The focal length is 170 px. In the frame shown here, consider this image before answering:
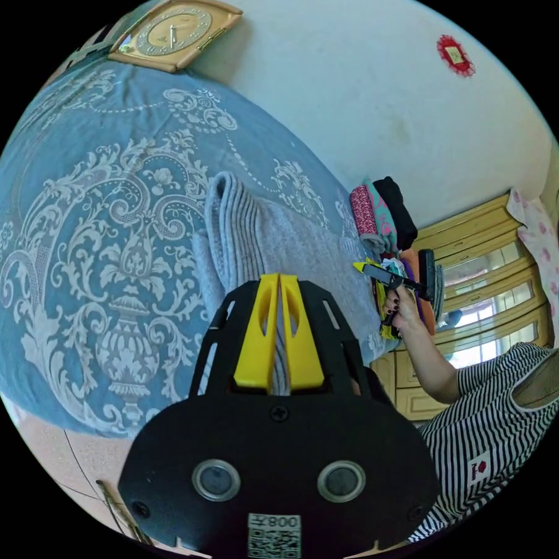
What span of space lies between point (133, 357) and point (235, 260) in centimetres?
19.2

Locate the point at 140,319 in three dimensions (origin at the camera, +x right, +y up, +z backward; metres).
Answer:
(-0.168, -0.047, -0.166)

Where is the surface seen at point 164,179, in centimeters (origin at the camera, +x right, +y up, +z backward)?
(-19.9, 17.5, -23.3)

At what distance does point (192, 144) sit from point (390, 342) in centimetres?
122.5

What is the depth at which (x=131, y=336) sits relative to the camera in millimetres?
152

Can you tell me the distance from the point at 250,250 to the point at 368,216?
36.19 inches

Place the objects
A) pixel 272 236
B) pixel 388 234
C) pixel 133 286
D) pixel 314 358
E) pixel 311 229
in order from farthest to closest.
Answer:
pixel 388 234
pixel 311 229
pixel 272 236
pixel 133 286
pixel 314 358

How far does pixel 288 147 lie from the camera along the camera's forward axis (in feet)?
2.041

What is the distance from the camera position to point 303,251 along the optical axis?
40.1cm

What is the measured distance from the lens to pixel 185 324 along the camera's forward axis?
0.679 feet

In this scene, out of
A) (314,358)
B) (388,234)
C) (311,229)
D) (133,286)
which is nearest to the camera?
(314,358)

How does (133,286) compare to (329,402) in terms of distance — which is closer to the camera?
(329,402)

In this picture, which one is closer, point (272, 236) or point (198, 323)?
point (198, 323)

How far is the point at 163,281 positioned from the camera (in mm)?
202

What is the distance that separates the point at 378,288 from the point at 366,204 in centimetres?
52.0

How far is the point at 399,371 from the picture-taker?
1410 millimetres

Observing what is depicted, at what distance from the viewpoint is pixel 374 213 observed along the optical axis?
0.913 m

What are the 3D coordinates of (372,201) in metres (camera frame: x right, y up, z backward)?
(0.574, 0.480, -0.924)

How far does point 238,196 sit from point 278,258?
0.136 m

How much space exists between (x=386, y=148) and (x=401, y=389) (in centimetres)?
211.6

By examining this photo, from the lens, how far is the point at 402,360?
1.426 m

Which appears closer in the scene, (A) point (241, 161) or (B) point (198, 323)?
(B) point (198, 323)

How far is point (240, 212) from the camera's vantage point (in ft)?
0.900
